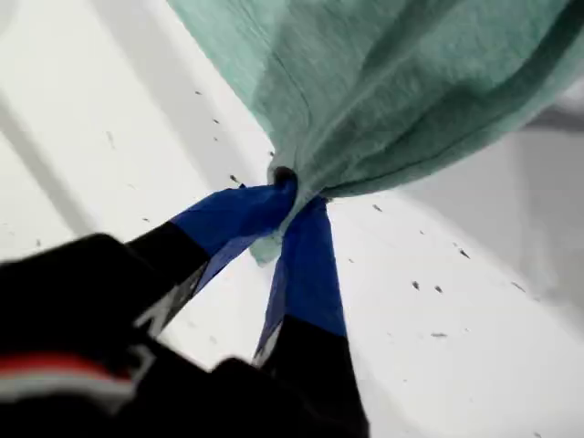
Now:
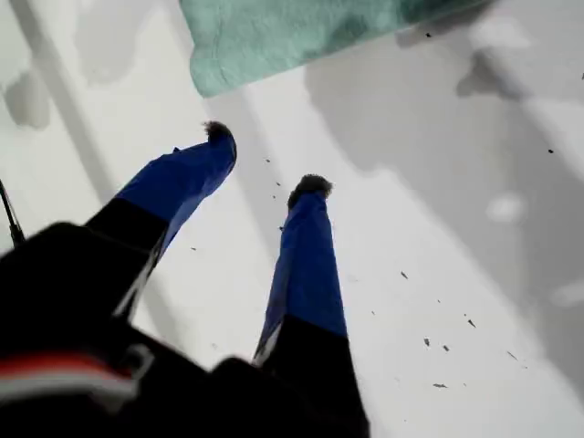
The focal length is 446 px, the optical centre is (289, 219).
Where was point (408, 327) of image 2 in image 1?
[383, 270]
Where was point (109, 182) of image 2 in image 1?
[46, 159]
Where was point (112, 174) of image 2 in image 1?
[46, 149]
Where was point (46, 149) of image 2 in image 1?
out of view
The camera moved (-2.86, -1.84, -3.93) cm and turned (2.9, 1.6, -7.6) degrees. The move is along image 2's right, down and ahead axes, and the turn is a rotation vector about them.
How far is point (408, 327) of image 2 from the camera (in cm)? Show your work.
Match in image 1: (383, 270)
Lens distortion: small
With the camera's turn undone = (383, 270) rotated by (-2.9, -1.6, 7.6) degrees = (362, 304)
Parallax in x = 362 - 408 = -46 px
Pixels from centre = 362 - 289 = 73 px
Depth = (focal length * move right - pixels from centre * move ahead) / parallax = (446 * (-2.86) - 73 * (-3.93)) / (-46) = (-1275.56 - (-286.89)) / (-46) = -988.67 / (-46) = 21.5 cm
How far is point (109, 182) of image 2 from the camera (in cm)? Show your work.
Match in image 1: (46, 159)
Lens distortion: small
With the camera's turn undone = (46, 159) rotated by (-2.9, -1.6, 7.6) degrees = (40, 148)
Parallax in x = 40 - 109 = -69 px
Pixels from centre = 40 - 289 = -249 px
Depth = (focal length * move right - pixels from centre * move ahead) / parallax = (446 * (-2.86) - (-249) * (-3.93)) / (-69) = (-1275.56 - 978.57) / (-69) = -2254.13 / (-69) = 32.7 cm
